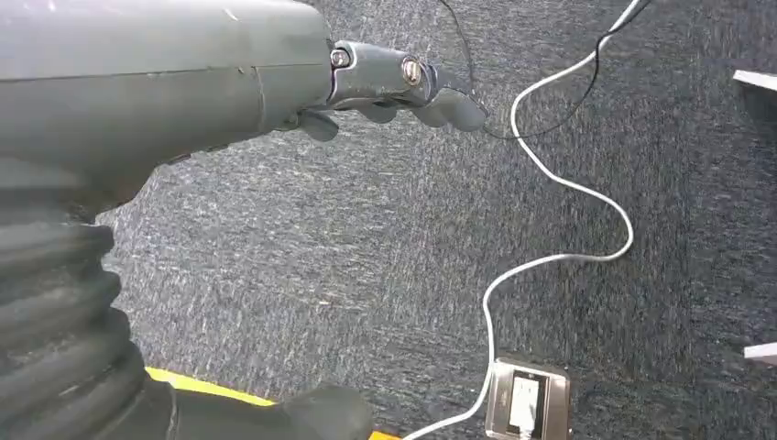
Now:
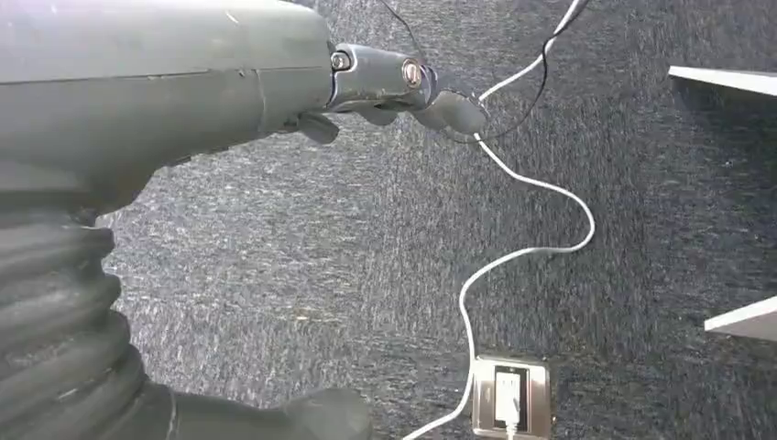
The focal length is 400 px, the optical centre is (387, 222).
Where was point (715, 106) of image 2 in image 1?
out of view
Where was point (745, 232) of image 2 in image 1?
out of view
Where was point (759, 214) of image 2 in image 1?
out of view
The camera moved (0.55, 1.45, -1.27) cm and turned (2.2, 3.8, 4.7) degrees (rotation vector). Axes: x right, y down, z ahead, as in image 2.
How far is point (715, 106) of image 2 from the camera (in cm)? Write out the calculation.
In image 1: out of view, so can't triangulate
Depth ≈ 106.9 cm
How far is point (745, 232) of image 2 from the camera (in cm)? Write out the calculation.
In image 1: out of view, so can't triangulate
Depth ≈ 94.1 cm
